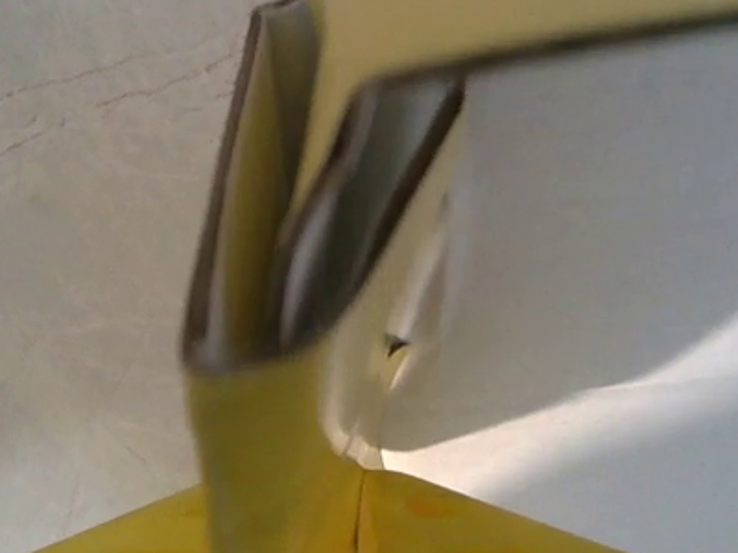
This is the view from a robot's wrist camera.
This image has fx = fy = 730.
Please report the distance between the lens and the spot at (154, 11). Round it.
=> 11 centimetres.
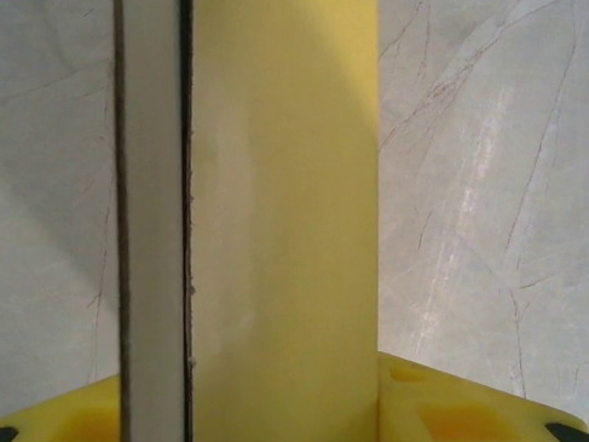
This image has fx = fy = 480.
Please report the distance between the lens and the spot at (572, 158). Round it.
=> 21 centimetres.
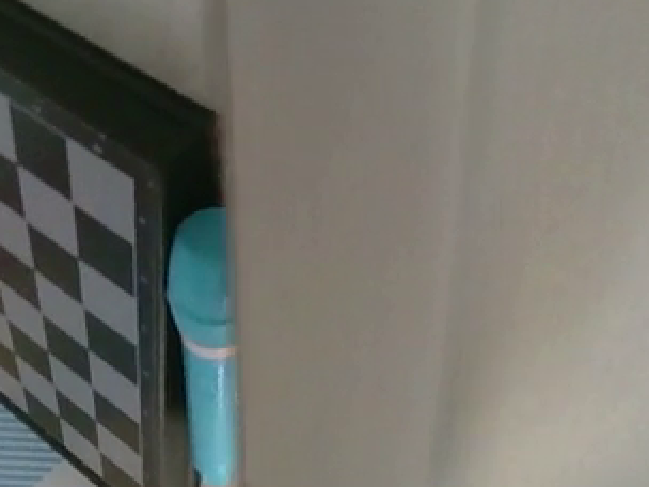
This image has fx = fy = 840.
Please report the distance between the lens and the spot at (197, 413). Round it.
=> 46 centimetres.
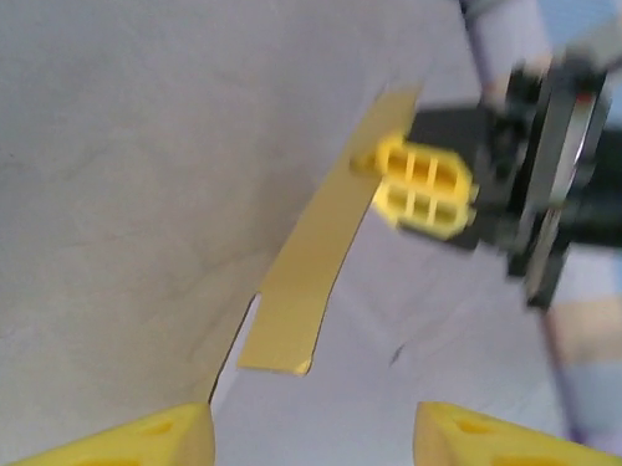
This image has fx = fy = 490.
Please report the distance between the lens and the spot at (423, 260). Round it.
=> 52 centimetres.
